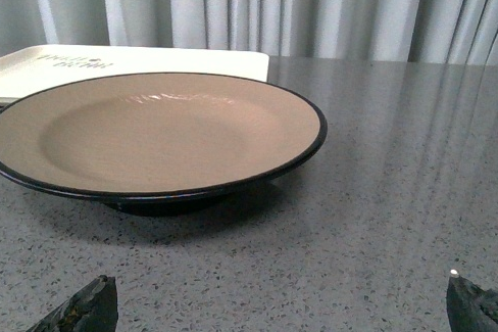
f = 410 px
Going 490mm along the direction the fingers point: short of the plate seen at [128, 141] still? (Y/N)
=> N.
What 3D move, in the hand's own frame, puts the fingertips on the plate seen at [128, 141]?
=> You'd move 95mm to the left, 49mm down and 214mm forward.
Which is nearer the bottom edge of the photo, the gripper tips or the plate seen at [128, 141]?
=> The gripper tips are closer to the bottom edge than the plate seen at [128, 141].
